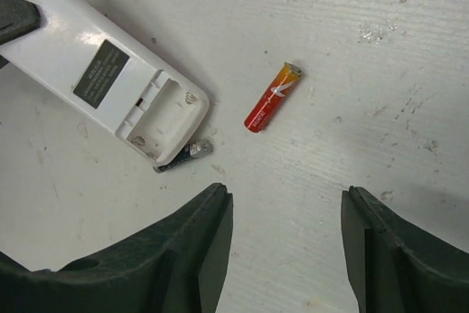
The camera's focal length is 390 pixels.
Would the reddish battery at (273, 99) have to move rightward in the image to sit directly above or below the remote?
no
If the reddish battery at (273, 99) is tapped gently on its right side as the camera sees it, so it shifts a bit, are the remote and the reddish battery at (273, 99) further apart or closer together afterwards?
closer together
